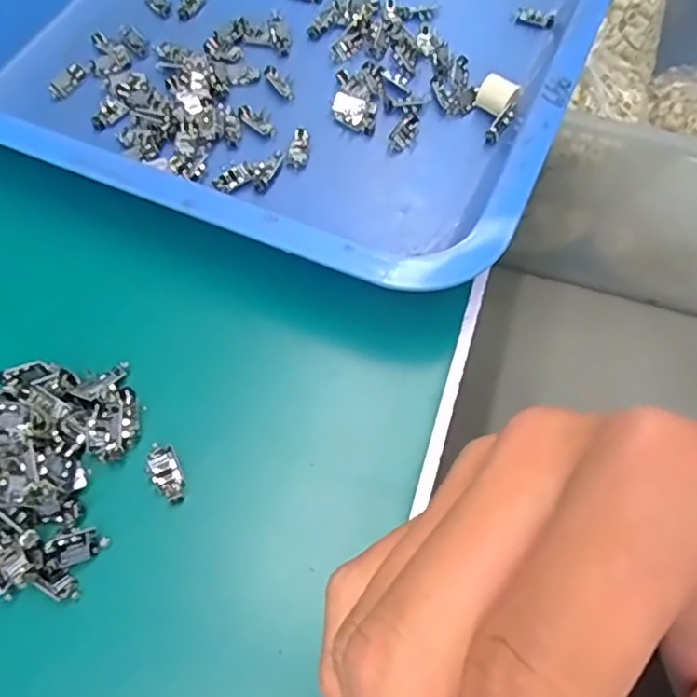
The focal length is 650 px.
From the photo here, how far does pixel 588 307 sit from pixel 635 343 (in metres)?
0.106

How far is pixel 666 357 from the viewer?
115.4cm

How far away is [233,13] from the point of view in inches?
15.77

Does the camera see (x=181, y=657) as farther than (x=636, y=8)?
No

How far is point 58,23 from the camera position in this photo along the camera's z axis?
404mm

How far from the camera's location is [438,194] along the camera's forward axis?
1.133 ft

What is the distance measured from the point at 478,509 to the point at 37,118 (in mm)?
358

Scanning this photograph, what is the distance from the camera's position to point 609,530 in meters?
0.097

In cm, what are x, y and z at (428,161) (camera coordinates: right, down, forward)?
(4.4, -10.3, 35.6)

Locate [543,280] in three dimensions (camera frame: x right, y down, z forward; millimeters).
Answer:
(358, -125, 1190)

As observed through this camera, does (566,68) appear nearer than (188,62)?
Yes

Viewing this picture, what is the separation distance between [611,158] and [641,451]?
95.1 centimetres

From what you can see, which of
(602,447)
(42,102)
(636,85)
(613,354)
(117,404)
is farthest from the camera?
(613,354)

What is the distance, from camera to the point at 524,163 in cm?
30.7

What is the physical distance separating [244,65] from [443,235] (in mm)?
159

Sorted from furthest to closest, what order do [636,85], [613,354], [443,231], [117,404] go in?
1. [613,354]
2. [636,85]
3. [443,231]
4. [117,404]

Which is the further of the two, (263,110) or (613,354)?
(613,354)

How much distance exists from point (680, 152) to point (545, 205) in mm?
219

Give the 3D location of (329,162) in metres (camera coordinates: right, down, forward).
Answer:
(-0.010, -0.101, 0.352)

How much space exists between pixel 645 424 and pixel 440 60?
1.089 feet

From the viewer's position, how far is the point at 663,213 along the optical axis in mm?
1022

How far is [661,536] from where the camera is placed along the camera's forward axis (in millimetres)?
96

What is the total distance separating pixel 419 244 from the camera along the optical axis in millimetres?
330
